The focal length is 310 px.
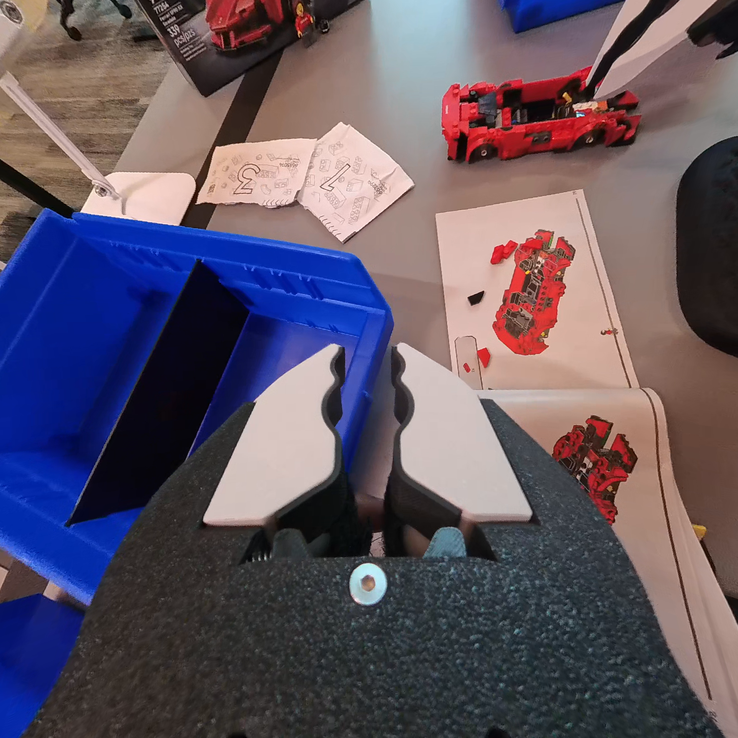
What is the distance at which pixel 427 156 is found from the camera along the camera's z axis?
0.319 metres

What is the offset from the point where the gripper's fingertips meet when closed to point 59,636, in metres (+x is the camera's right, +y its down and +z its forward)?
(-0.222, 0.201, 0.078)

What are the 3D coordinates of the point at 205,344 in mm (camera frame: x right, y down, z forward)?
(-138, -20, 263)

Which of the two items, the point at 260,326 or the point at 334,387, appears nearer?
the point at 334,387

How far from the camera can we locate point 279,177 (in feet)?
1.136

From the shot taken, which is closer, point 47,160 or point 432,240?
point 432,240

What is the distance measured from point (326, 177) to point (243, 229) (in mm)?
107

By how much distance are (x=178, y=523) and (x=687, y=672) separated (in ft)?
0.833

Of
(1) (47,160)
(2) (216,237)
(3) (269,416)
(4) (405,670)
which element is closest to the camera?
(4) (405,670)

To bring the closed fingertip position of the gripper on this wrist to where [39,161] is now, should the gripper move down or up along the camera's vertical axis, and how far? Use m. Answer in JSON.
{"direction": "up", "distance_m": 1.157}

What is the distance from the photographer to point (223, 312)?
272mm

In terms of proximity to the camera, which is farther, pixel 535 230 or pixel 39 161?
pixel 39 161

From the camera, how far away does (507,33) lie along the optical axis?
0.345 metres

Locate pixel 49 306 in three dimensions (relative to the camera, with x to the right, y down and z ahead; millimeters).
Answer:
(-275, -54, 267)

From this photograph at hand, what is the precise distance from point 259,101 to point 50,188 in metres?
2.073

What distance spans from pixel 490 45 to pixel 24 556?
58.9 centimetres

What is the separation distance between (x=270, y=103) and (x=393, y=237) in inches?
10.84

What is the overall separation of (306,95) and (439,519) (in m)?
0.499

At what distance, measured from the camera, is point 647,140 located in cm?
27.3

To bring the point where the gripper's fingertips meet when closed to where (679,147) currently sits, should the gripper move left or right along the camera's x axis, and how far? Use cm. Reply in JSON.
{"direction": "right", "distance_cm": 26.6}

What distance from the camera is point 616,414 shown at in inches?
7.85

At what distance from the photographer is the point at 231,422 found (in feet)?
0.287

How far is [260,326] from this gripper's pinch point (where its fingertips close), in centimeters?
19.0

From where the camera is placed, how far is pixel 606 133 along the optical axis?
267 millimetres

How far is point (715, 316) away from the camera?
0.693ft

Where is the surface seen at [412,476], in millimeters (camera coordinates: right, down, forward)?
(10, 25, 71)

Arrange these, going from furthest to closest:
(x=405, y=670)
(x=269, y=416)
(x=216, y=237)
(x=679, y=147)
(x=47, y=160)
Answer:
(x=47, y=160) → (x=679, y=147) → (x=216, y=237) → (x=269, y=416) → (x=405, y=670)
